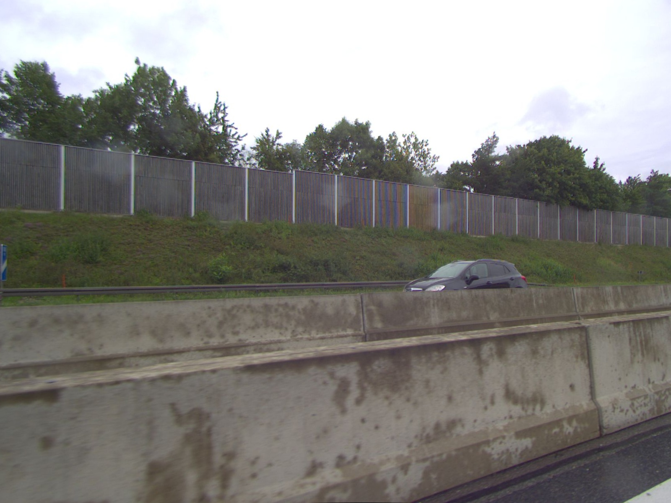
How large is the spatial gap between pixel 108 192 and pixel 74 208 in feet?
7.42

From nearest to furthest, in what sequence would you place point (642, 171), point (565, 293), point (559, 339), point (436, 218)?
point (559, 339)
point (565, 293)
point (436, 218)
point (642, 171)

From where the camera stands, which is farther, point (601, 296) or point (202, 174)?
point (202, 174)

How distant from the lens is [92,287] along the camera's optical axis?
19281 mm

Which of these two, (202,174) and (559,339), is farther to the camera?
(202,174)

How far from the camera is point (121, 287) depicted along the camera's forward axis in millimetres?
19802

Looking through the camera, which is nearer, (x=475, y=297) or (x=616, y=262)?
(x=475, y=297)

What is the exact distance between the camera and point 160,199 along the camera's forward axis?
31.1m

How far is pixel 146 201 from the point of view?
30.8 metres

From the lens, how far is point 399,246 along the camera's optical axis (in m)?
35.5

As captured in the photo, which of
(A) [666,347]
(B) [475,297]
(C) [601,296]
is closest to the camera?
(A) [666,347]

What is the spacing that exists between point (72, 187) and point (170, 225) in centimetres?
662

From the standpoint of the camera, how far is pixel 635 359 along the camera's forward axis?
147 inches

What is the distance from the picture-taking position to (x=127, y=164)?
30.3 metres

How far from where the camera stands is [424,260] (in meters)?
34.0

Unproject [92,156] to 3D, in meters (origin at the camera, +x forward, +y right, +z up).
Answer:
(29.35, -16.44, 6.21)

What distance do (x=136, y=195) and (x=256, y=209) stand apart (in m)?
8.58

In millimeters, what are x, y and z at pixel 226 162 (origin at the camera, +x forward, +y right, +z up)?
(33325, -8549, 6757)

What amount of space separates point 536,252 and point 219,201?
3260 cm

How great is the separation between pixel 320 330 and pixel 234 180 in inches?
1132

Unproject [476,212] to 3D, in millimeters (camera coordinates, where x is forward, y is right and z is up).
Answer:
(45235, 15749, 4223)

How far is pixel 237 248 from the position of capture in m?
29.1

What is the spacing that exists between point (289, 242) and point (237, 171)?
7286 millimetres
